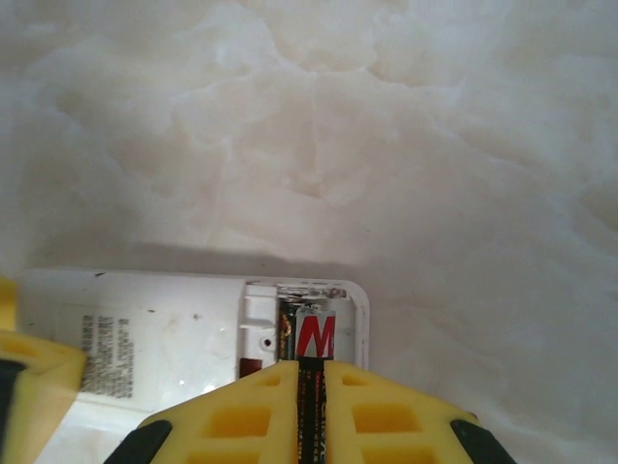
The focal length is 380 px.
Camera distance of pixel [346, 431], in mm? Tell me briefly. Pixel [346, 431] is at a depth of 60 mm.
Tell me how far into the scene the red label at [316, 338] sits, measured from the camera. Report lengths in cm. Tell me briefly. The range from the camera to the red label at [316, 338] is 9.7 cm.
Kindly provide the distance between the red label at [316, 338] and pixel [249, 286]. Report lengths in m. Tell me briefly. A string stretched from the red label at [316, 338] to pixel [249, 286] would measure 0.028 m.
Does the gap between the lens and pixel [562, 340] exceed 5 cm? Yes.
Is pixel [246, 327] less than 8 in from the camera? Yes.
